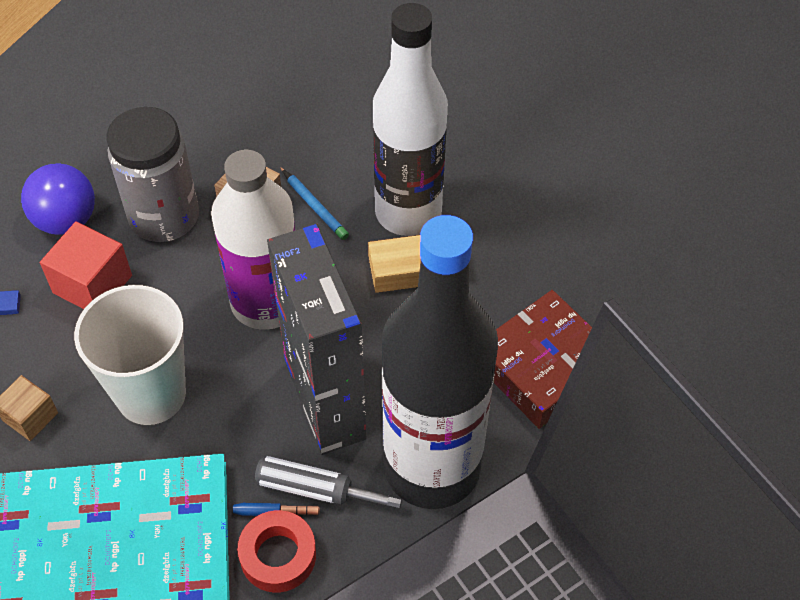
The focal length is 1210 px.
how much further back is the ball located at (57, 198) compared to the bottle located at (437, 375)
Report lengths in m. Number only. 0.256
The box located at (319, 337): more than 0.42 metres from the lens or not? Yes
Estimate, in the real 3D scene, the distance from the ball located at (57, 198) to the box located at (319, 337). Report lengths in m. Number only. 0.336
How far off is the screwdriver located at (314, 482) from whoever took this picture (m)? Number only. 0.910
How far is the screwdriver located at (314, 482) from the spot at pixel (231, 72) (m)? Number only. 0.454
